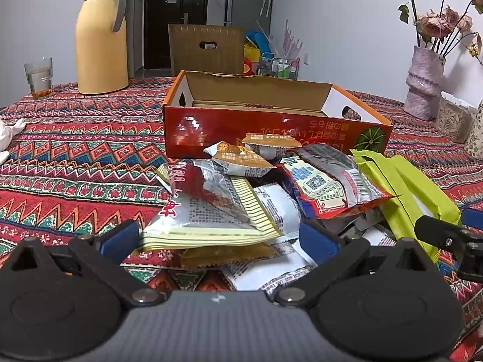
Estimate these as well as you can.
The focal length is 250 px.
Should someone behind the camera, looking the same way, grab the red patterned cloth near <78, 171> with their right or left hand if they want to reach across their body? Right
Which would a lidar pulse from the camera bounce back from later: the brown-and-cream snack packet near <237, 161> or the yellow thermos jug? The yellow thermos jug
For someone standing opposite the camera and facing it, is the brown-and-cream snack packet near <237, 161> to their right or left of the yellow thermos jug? Left
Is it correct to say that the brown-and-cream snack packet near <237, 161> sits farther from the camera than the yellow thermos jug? No
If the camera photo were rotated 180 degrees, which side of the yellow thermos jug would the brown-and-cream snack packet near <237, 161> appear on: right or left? Left
